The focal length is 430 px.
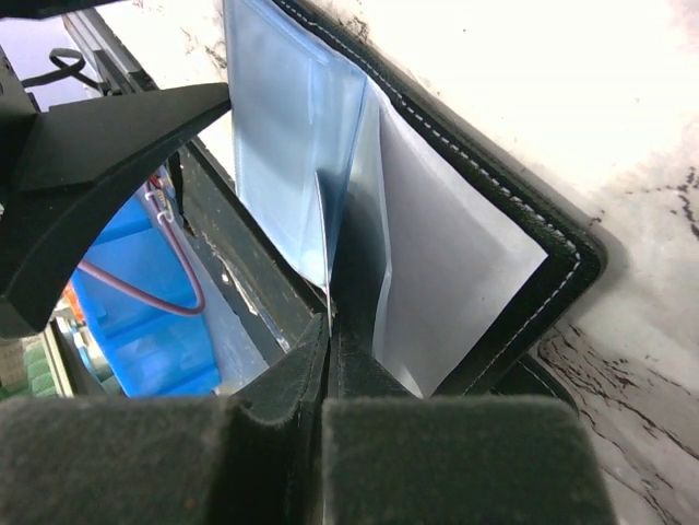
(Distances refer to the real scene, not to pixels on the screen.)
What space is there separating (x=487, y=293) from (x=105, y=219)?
0.130 metres

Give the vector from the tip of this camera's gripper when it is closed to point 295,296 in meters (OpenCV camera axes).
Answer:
(-0.026, -0.002, 0.093)

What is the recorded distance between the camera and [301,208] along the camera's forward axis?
16.5cm

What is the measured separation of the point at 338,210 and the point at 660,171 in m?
0.096

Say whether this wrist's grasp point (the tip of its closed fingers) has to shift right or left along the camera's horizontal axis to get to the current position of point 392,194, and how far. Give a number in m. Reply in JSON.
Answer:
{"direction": "right", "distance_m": 0.017}

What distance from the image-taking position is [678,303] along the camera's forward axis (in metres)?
0.074

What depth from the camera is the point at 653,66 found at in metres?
0.064

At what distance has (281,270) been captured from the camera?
0.248m

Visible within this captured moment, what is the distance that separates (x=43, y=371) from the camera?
2.070 metres

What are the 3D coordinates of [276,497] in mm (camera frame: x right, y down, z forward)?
(-10, 30, 56)

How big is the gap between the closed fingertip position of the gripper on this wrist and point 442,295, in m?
0.045

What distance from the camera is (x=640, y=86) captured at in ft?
0.219

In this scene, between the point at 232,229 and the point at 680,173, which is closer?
the point at 680,173

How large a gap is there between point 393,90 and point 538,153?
40 millimetres

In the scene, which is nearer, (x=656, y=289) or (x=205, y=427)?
(x=205, y=427)

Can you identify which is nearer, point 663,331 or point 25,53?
point 663,331

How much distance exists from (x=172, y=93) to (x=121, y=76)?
0.269 m

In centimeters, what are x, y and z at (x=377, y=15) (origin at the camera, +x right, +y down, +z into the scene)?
(0.6, -6.2, 10.7)

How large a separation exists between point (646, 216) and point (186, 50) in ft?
0.767

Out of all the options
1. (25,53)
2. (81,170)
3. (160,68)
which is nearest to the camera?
(81,170)

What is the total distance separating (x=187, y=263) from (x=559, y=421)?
469 millimetres

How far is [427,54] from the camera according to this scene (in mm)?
98

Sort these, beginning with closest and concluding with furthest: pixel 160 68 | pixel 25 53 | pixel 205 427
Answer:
pixel 205 427 < pixel 160 68 < pixel 25 53

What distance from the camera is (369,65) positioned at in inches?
4.38

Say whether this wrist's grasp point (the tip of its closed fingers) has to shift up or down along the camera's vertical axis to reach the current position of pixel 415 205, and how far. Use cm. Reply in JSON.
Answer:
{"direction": "up", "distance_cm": 3.6}

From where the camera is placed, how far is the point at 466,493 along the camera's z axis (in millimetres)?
29

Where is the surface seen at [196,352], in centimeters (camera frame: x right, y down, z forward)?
(-20.1, 11.3, 55.0)
